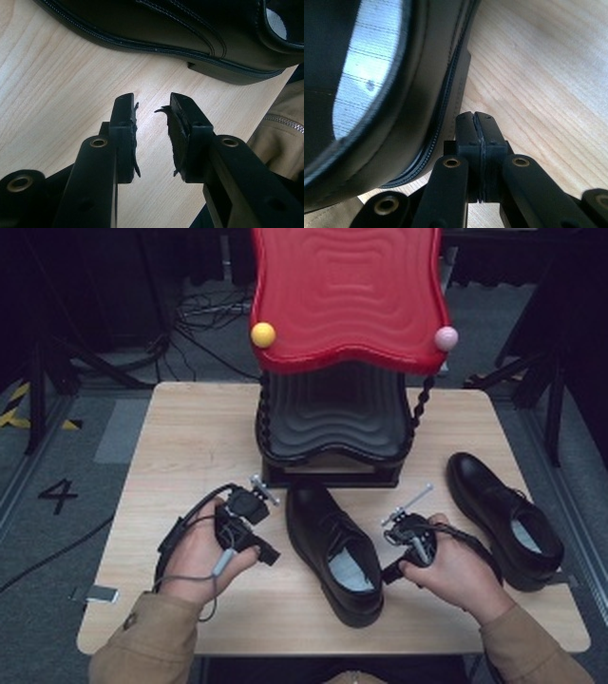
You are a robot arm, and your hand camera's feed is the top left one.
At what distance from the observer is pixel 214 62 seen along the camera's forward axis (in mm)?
181

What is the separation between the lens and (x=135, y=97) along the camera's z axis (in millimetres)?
186

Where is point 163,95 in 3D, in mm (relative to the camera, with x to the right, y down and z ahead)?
(10, -17, 196)

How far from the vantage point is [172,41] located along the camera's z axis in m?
0.160

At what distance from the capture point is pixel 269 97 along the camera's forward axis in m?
0.241

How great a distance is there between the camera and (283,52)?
142 mm

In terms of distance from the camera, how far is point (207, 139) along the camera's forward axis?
0.081 meters

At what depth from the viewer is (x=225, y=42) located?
0.146 metres

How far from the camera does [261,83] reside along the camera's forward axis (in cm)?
23.8

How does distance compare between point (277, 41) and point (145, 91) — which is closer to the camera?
point (277, 41)

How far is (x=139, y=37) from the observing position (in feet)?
0.527

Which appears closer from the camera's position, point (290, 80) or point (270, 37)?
point (270, 37)

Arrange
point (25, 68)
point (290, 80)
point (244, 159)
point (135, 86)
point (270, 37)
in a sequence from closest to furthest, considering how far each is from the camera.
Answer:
point (244, 159) → point (270, 37) → point (25, 68) → point (135, 86) → point (290, 80)

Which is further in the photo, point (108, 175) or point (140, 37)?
point (140, 37)

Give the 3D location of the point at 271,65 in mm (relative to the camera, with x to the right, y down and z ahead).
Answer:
(93, -38, 168)

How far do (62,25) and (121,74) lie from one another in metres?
0.063

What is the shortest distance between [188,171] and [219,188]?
1.5cm

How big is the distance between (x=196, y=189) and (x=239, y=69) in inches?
4.70

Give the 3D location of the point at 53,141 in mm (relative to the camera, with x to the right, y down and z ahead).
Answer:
(-80, 23, 162)

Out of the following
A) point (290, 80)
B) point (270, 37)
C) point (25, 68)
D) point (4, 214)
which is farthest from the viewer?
point (290, 80)

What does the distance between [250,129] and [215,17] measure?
0.471ft

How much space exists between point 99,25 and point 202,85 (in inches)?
4.47

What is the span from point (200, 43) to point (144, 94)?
0.213 ft
